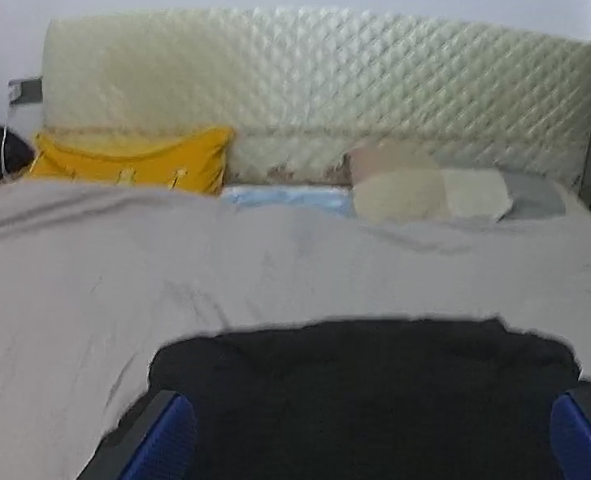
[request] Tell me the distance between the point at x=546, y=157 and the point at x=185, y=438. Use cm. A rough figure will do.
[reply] 157
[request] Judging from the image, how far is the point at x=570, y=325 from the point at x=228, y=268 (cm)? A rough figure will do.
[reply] 62
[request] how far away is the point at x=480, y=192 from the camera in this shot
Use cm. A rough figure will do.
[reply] 121
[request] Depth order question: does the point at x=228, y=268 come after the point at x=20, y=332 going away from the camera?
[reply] Yes
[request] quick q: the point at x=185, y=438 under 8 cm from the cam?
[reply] No
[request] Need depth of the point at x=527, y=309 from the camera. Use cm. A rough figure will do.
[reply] 80
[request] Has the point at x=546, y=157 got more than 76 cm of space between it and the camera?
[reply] Yes
